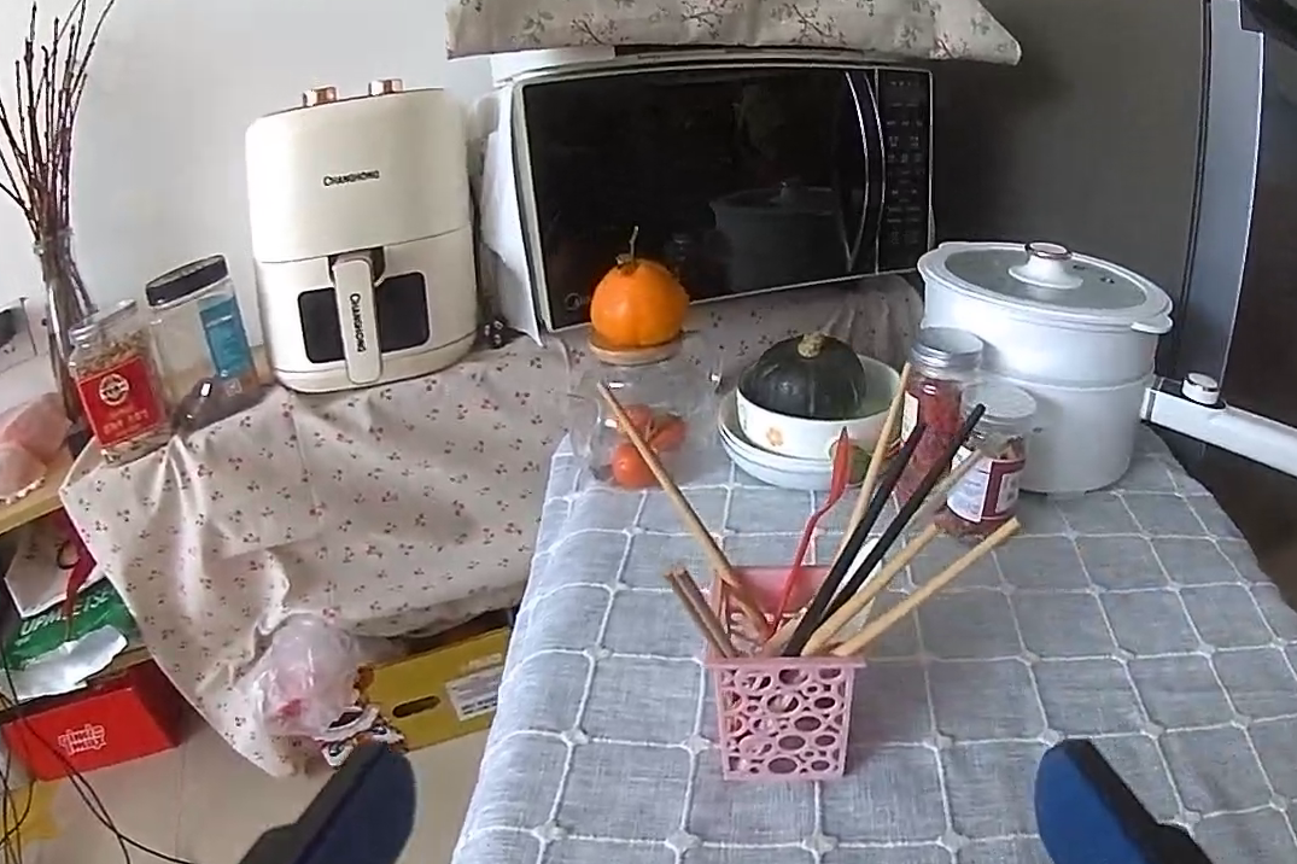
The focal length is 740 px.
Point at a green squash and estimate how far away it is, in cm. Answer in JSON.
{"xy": [811, 375], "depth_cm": 61.1}
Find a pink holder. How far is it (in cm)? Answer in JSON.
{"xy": [784, 707], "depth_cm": 36.7}
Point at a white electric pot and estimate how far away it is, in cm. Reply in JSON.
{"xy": [1071, 326], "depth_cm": 50.3}
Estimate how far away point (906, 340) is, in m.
0.89
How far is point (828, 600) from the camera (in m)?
0.35
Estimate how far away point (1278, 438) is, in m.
0.49
